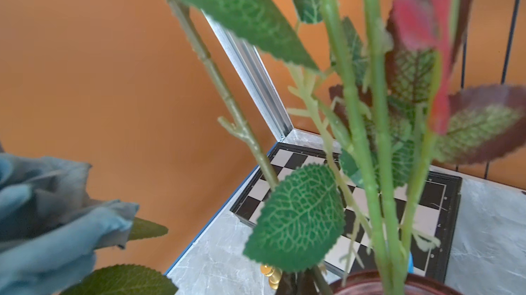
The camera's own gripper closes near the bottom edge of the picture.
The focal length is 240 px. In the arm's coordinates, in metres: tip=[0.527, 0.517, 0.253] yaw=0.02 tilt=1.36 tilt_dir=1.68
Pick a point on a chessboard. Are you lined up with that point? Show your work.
Chessboard: pixel (438, 206)
Going straight down, the gripper lands: below the image
Gap right in the image ≈ 0.105 m
Gap up in the image ≈ 0.134 m
Image right, in the arm's axes = (cos(yaw), sin(yaw)) = (cos(0.02), sin(0.02)) = (1.000, 0.020)
Image up, in the arm's axes = (-sin(yaw), cos(yaw)) = (-0.020, 1.000)
Move = gap right × image right + gap up × image up = 0.105 × (1.000, 0.020) + 0.134 × (-0.020, 1.000) = (0.102, 0.136) m
Target = tip + move = (0.527, 0.517) + (0.102, 0.136) = (0.629, 0.653) m
Distance to move = √(0.102² + 0.136²) = 0.170 m
Lined up (within 0.02 m)? 0.170 ≥ 0.02, so no
